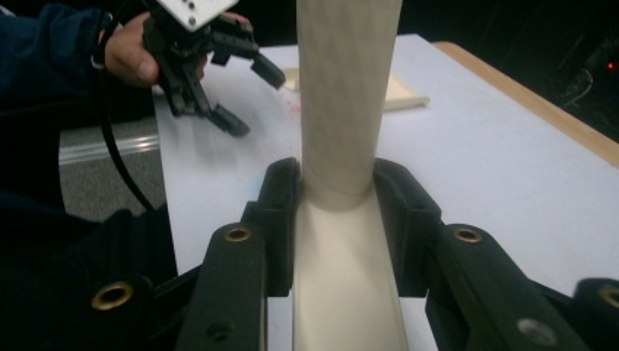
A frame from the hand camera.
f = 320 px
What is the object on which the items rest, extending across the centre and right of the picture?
A white-topped table
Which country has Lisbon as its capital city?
Portugal has Lisbon as its capital city.
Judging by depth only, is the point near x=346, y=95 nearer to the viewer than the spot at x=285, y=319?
yes
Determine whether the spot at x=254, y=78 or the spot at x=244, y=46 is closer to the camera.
spot at x=244, y=46
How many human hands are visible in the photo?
One human hand is visible.
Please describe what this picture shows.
A black gripper holds a long cream-coloured object above a white surface, while a person's hand holds another mechanical gripper at the upper left.
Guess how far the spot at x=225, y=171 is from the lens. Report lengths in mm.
316
